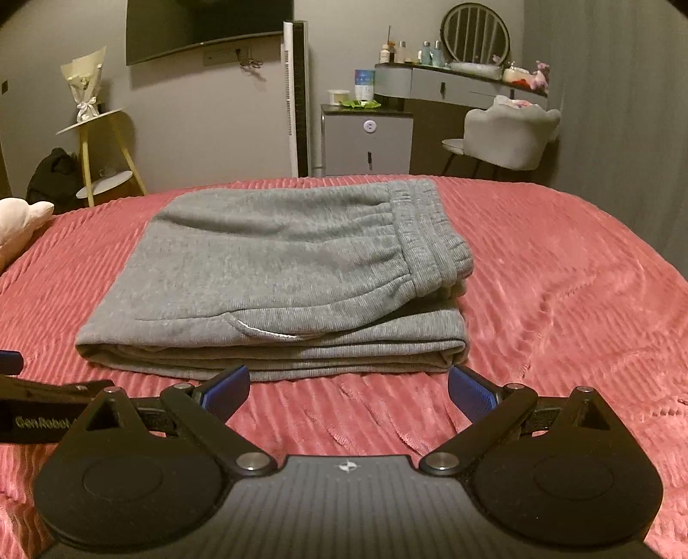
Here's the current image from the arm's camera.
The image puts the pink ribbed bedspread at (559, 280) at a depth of 35.2 cm.
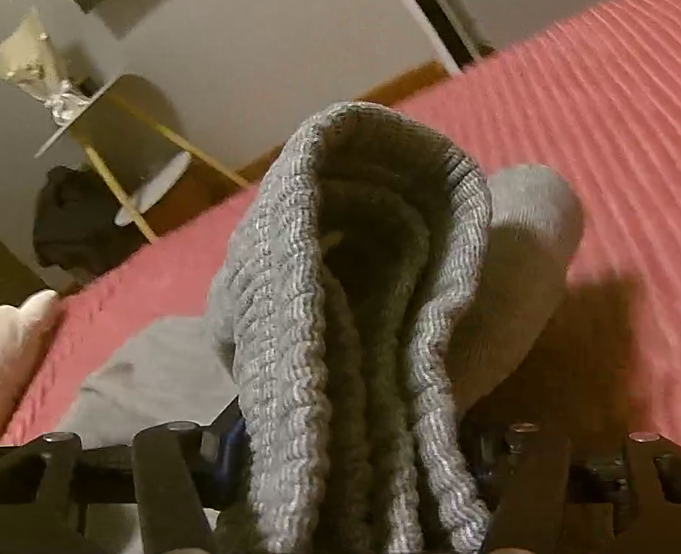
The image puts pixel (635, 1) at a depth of 42.9 cm.
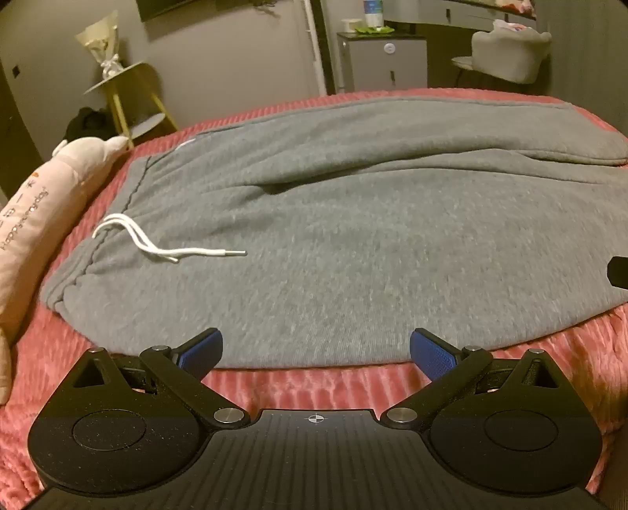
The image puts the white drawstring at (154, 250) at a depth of 28.1 cm.
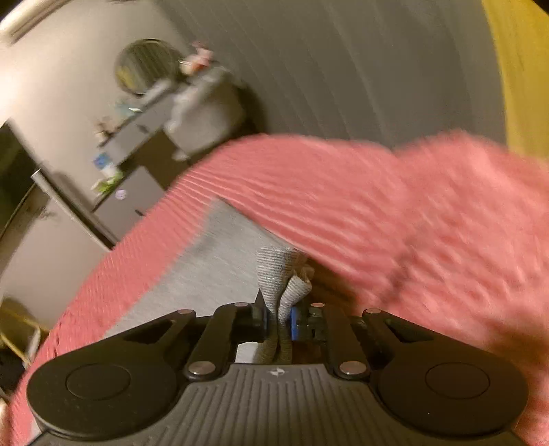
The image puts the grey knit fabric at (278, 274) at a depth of 10.7 cm.
